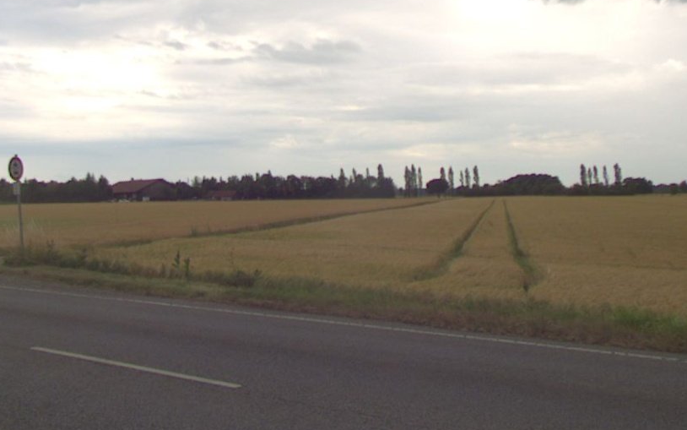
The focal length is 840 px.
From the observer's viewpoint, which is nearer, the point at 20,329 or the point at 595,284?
the point at 20,329

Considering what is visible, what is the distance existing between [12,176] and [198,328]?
12.1 metres

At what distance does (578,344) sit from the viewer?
9613 mm

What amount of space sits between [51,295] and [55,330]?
4726 millimetres

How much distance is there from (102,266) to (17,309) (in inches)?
334

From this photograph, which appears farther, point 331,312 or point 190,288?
point 190,288

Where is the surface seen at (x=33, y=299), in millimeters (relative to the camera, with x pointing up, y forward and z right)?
(-1375, 13613, -5177)

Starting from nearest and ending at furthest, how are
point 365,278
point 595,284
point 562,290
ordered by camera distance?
point 562,290 → point 595,284 → point 365,278

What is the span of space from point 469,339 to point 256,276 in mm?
8855

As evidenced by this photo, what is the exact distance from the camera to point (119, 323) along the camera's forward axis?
1068cm

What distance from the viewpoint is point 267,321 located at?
36.2 feet

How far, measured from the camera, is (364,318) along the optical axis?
465 inches

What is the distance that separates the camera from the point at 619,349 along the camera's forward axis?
9.28 metres

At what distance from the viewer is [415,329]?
10.5 m

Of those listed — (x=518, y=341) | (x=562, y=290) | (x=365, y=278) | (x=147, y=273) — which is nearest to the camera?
(x=518, y=341)

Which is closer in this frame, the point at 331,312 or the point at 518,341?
the point at 518,341

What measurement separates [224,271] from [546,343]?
34.8 ft

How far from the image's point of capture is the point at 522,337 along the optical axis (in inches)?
391

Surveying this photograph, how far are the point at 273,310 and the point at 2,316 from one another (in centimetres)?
397

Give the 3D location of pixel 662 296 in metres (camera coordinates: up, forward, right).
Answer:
(-1.34, 15.00, 5.34)

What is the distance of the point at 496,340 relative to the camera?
968 cm

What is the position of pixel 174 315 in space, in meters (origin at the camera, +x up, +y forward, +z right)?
(-1.37, 11.70, -2.39)

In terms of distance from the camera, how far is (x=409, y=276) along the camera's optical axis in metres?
19.2
